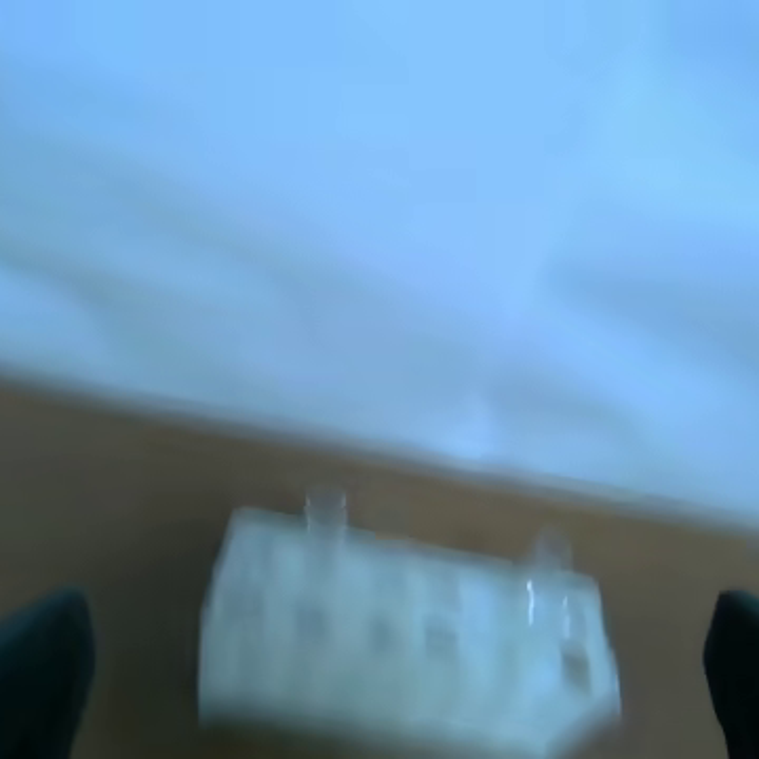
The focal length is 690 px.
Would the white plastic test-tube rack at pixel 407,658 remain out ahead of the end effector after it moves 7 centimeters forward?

yep

